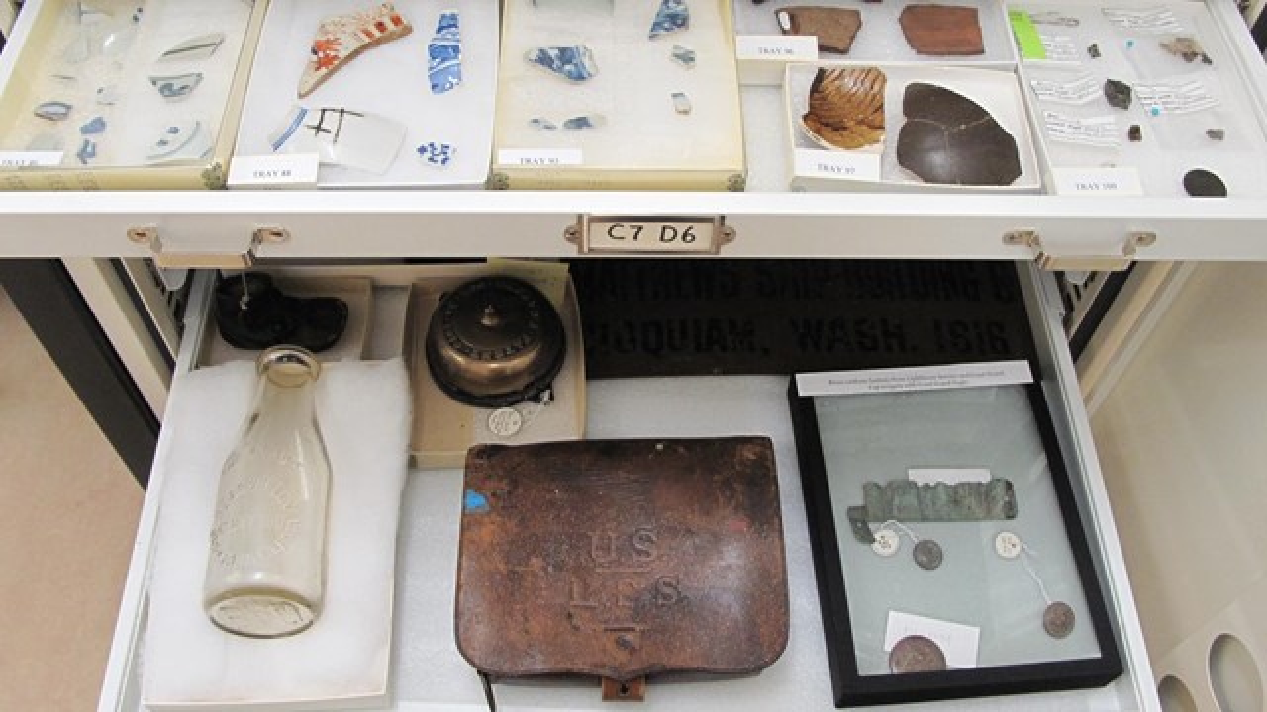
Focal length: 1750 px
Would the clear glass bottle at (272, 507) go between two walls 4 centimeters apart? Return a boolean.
False
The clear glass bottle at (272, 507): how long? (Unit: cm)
Approximately 20.2 centimeters
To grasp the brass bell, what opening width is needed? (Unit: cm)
Approximately 10.3 centimeters
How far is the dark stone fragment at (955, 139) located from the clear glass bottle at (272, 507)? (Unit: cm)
Approximately 52.8 centimeters
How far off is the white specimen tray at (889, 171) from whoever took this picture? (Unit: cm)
Approximately 112.8 centimeters
